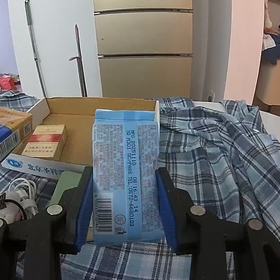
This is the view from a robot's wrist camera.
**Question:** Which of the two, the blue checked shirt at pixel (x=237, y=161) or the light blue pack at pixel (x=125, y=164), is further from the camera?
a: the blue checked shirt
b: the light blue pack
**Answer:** a

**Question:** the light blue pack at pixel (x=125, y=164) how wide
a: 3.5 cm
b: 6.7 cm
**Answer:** a

